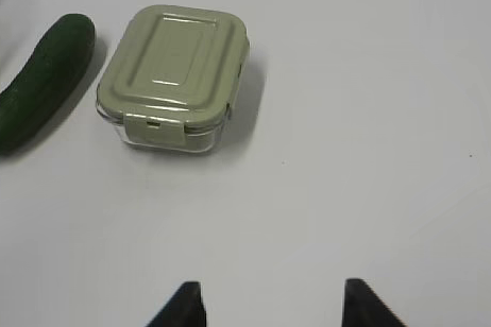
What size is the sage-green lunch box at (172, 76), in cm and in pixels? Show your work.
Physical span ≈ 10.6 cm
Edges: (110, 60), (236, 94)
Apparent span = √((236 − 110)² + (94 − 60)²) = 131 px
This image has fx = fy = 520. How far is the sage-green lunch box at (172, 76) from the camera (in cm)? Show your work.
Depth = focal length × physical span ÷ apparent span = 520 × 10.6 ÷ 131 = 42.1 cm
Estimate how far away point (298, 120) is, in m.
0.465
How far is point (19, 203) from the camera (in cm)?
40.7
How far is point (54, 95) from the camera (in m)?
0.442
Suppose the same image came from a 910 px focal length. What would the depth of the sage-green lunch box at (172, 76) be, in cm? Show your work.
Depth = focal length × physical span ÷ apparent span = 910 × 10.6 ÷ 131 = 73.6 cm
